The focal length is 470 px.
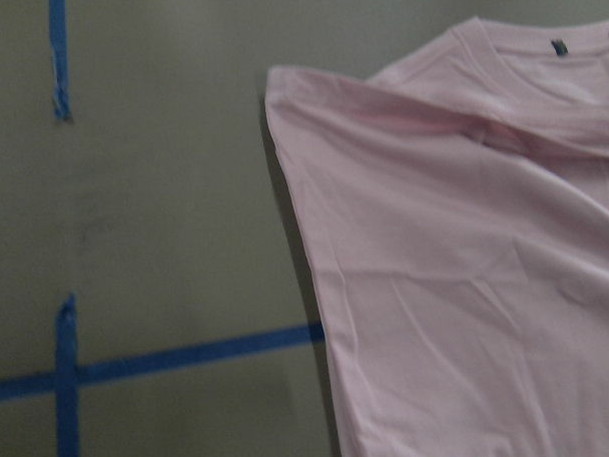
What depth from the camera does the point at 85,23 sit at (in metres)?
0.292

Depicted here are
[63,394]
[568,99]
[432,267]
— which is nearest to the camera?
[63,394]

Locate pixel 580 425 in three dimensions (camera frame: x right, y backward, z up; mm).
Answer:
(138, -231, -99)

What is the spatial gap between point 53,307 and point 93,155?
85mm

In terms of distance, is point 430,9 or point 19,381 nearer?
point 19,381

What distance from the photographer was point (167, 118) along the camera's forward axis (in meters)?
0.273

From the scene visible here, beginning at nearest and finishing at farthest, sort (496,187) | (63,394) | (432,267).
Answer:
1. (63,394)
2. (432,267)
3. (496,187)

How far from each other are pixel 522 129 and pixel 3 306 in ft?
1.009

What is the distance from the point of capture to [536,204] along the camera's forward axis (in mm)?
273

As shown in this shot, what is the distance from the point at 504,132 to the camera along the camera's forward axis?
288mm

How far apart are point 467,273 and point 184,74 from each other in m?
0.202

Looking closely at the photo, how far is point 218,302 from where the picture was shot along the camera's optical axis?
239 mm

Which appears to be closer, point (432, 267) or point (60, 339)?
point (60, 339)

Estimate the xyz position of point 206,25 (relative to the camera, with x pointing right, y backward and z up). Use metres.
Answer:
(-0.062, -0.298, 0.129)

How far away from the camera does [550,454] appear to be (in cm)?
22.5

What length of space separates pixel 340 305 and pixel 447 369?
0.063 m

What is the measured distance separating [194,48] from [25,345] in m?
0.193

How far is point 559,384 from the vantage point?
9.34 inches

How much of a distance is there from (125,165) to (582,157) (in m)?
0.272

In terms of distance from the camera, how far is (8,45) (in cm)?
28.2

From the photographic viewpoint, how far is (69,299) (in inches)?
9.21

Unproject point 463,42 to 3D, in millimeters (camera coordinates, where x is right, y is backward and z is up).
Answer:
(105, -309, 123)

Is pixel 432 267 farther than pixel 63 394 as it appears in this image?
Yes
